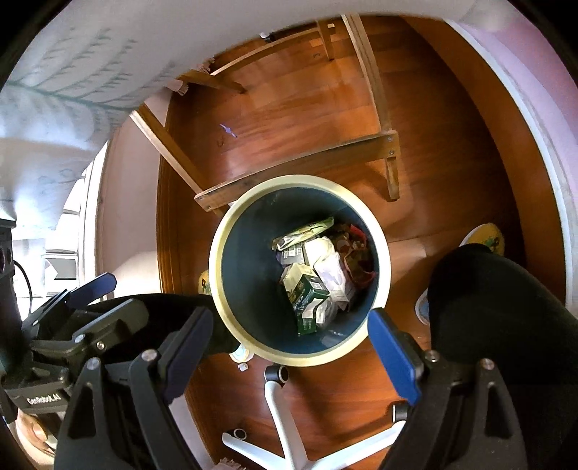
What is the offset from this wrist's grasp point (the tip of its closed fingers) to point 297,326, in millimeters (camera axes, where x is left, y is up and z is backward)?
(-12, -99, -238)

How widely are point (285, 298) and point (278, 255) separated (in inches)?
3.52

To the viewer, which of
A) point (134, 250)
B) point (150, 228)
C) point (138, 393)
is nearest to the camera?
point (138, 393)

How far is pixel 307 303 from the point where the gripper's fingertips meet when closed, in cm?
19.3

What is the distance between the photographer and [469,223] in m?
0.367

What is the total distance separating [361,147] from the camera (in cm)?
32.4

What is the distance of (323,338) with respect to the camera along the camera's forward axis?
29.9cm

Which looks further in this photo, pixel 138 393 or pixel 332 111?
pixel 332 111

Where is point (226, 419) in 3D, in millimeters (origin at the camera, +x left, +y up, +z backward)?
(227, -612, -595)

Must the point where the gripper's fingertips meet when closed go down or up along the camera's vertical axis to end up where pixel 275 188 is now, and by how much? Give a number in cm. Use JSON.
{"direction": "up", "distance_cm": 11.4}

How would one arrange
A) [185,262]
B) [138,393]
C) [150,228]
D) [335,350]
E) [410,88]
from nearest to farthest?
[138,393] → [335,350] → [410,88] → [150,228] → [185,262]

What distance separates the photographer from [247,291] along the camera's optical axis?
0.359 m

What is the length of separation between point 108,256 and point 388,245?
2.270 feet

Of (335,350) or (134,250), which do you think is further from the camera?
(134,250)

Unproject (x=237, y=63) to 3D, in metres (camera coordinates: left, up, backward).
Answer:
(0.150, 0.529, -0.454)

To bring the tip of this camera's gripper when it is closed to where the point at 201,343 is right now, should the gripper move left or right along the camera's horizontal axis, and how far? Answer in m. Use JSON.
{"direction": "left", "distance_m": 0.044}

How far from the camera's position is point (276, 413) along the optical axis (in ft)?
1.371

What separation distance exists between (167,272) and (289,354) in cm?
53.1

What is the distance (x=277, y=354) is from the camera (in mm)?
264

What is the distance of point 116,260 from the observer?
0.465 metres

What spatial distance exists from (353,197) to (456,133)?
431 mm

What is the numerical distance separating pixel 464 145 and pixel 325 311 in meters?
0.506

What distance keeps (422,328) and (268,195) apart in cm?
42.6

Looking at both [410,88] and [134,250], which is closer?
[410,88]

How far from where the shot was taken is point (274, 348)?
0.279 meters

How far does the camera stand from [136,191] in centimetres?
54.7

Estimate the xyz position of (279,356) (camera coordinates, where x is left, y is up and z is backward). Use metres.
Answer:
(0.013, -0.138, -0.259)
